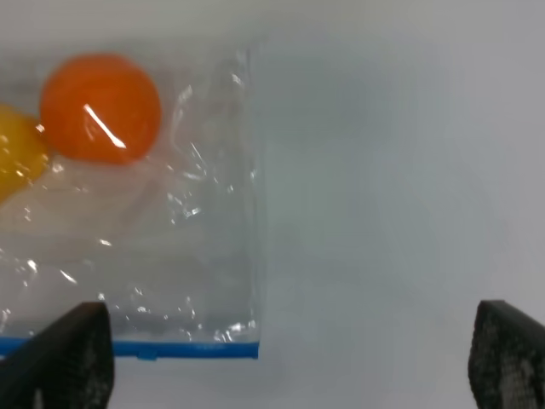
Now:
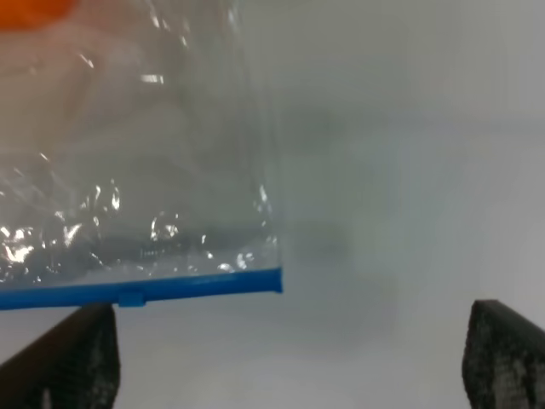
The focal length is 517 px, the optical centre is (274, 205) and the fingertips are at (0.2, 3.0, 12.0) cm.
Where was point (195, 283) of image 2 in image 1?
[196, 348]
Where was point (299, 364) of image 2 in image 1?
out of view
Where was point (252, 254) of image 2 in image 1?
[239, 329]
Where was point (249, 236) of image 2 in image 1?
[239, 319]
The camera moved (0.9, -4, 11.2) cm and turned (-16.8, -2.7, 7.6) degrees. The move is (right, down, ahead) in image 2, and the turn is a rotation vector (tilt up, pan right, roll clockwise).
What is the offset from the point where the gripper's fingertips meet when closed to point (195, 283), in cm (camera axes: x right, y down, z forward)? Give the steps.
In image 1: (196, 348)
Lens distortion: small
With the camera's turn undone = (196, 348) rotated by (16.8, 2.7, -7.6) degrees = (232, 200)
Parallax in y = 200 - 283 = -83 px
Pixels from centre = 200 - 205 = -5 px
Depth = (focal length × move down - pixels from centre × move ahead) / parallax = (517 × (-4) - (-5) × 11.2) / (-83) = (-2068 - (-56)) / (-83) = -2012 / (-83) = 24.2 cm
Right of the camera = (x - centre x) × depth / focal length = (195 - 274) × 24.2 / 517 = -3.7 cm
Down from the camera = (y - centre y) × depth / focal length = (283 - 205) × 24.2 / 517 = 3.7 cm
Offset = (right, down, depth) - fingertips = (-3.7, 3.7, 24.2) - (0.2, 3.0, 12.0) = (-3.9, 0.7, 12.2) cm
Between the fingers? no
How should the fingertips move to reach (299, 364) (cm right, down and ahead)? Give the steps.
In image 1: out of view, so can't triangulate
Depth ≈ 23.2 cm
Right of the camera = (x - centre x) × depth / focal length = (299 - 274) × 23.2 / 517 = 1.1 cm
Down from the camera = (y - centre y) × depth / focal length = (364 - 205) × 23.2 / 517 = 7.1 cm
Offset = (right, down, depth) - fingertips = (1.1, 7.1, 23.2) - (0.2, 3.0, 12.0) = (0.9, 4.1, 11.2) cm
Between the fingers? no
